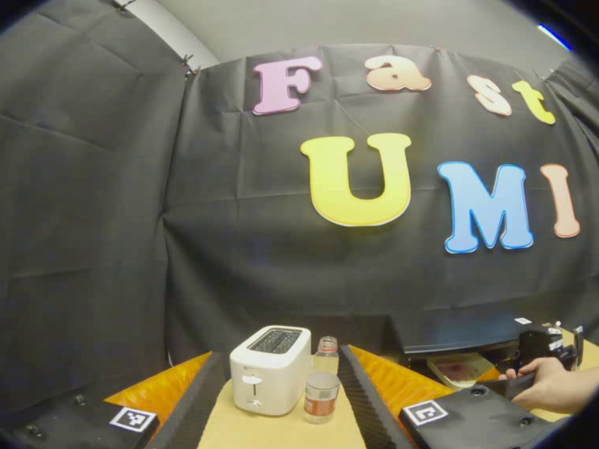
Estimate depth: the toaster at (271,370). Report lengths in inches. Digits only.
15.2
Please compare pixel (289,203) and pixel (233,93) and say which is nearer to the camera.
pixel (289,203)
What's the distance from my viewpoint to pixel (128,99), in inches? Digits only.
27.2
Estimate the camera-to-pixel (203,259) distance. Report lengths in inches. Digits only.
31.9
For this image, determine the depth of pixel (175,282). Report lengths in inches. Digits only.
31.3
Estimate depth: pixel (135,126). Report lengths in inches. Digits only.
28.5
